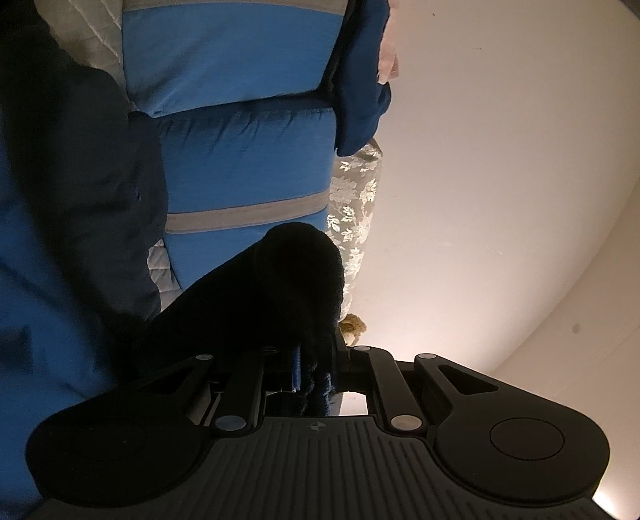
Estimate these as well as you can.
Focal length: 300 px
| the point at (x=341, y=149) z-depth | 488 millimeters |
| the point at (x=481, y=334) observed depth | 1460 millimeters |
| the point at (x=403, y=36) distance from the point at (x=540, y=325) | 1773 millimeters |
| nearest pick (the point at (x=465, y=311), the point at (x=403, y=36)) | The point at (x=403, y=36) |
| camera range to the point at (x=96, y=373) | 254 millimeters |
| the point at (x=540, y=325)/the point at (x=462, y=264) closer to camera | The point at (x=462, y=264) |
